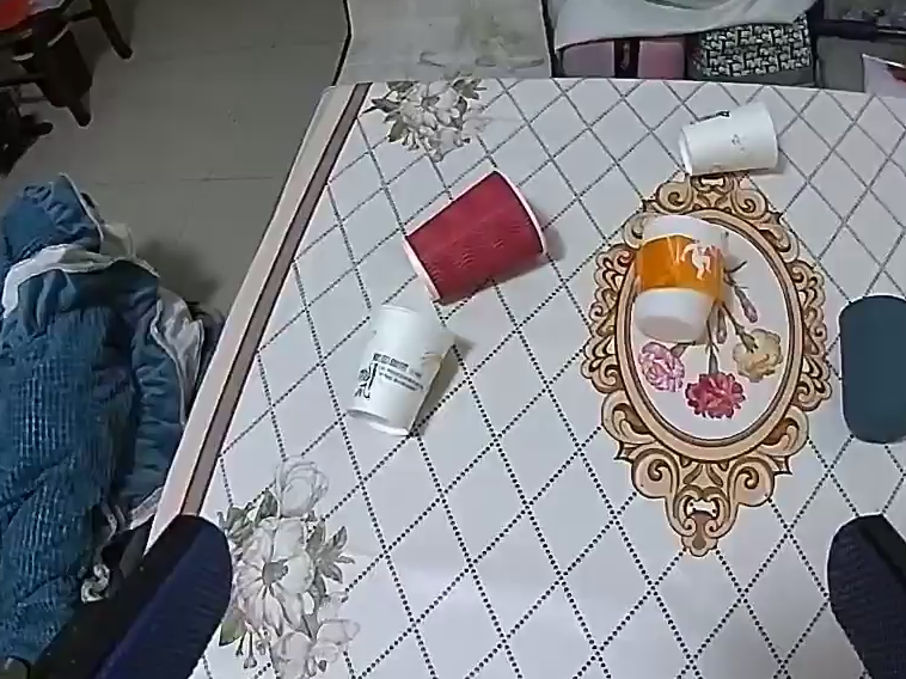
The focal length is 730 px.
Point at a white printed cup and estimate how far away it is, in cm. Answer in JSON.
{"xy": [402, 364], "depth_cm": 57.0}
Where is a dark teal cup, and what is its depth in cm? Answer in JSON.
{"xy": [880, 369], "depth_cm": 54.1}
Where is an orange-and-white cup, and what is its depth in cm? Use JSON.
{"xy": [677, 277], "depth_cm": 58.8}
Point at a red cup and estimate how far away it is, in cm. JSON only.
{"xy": [479, 236], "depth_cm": 63.0}
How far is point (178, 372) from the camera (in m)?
1.068
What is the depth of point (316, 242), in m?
0.727
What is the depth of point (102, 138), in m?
2.076
